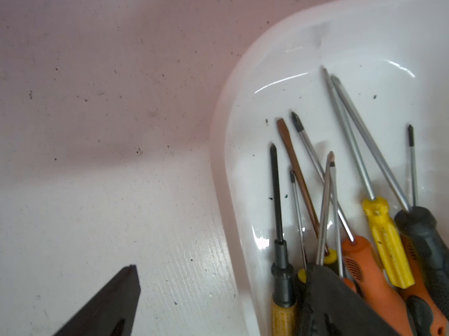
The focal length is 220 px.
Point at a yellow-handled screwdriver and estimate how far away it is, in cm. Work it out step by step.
Pixel: (385, 234)
Edge pixels: (331, 79), (404, 288)
Size in the image = √((404 − 331)² + (288 − 79)²) = 221 px
Real size ≈ 14.6 cm
Distance = focal length × real size ÷ size in the image = 220 × 14.6 ÷ 221 = 14.5 cm
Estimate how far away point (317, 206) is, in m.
0.16
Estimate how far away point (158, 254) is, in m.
0.16
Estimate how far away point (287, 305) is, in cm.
15.6
